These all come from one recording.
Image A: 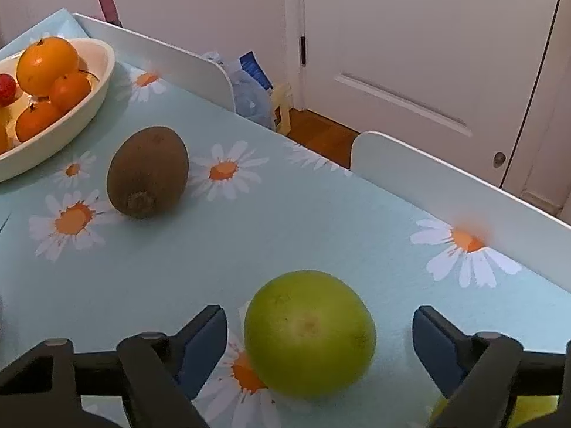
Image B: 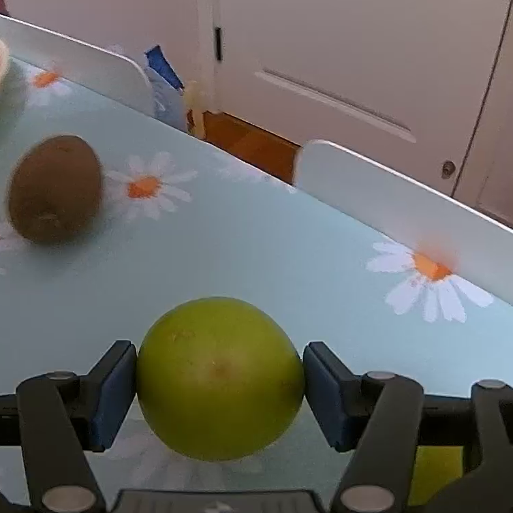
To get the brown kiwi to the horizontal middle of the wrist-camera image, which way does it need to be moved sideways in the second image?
right
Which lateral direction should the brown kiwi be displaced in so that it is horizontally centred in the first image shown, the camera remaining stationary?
right
